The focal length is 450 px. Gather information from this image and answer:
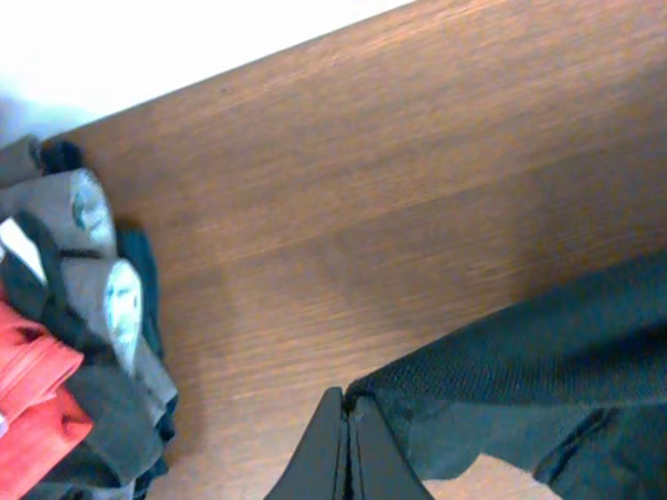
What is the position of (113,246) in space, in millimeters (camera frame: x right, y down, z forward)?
(-160, -3, 334)

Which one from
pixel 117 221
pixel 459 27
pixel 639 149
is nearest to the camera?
pixel 639 149

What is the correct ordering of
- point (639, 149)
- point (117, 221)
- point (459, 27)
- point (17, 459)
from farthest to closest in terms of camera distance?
point (117, 221) > point (459, 27) > point (639, 149) > point (17, 459)

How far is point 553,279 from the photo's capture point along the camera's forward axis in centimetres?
29.8

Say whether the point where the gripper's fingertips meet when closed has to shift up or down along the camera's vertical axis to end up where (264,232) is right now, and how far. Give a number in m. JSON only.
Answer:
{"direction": "up", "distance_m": 0.047}

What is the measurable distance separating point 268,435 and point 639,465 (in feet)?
0.811

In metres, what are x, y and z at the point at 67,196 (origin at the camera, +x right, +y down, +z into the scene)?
(-0.182, -0.037, 0.315)

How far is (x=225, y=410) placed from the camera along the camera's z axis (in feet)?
1.120

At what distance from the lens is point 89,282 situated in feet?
1.009

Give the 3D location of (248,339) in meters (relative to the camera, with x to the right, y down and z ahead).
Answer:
(-0.064, 0.067, 0.341)

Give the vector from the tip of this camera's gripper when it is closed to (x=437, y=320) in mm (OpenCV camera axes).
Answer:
(69, 15, 217)

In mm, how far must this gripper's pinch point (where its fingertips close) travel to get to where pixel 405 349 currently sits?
228

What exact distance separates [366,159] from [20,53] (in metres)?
0.230

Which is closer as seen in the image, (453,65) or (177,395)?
(453,65)

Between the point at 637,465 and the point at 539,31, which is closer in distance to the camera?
the point at 637,465

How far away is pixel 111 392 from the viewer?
28.0cm

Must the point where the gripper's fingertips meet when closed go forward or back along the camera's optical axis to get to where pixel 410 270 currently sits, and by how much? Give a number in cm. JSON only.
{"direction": "forward", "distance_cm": 22.4}

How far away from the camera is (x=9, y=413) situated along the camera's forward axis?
0.257m

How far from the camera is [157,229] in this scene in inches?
14.34

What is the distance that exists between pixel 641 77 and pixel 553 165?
0.083 metres

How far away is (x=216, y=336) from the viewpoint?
34.7cm

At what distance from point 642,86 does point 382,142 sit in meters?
0.179

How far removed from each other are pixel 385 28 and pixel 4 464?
36.8 centimetres

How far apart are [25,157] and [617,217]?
43.4 centimetres

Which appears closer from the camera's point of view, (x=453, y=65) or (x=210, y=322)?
(x=453, y=65)

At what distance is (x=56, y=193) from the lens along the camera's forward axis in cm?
31.6

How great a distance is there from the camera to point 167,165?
36.6cm
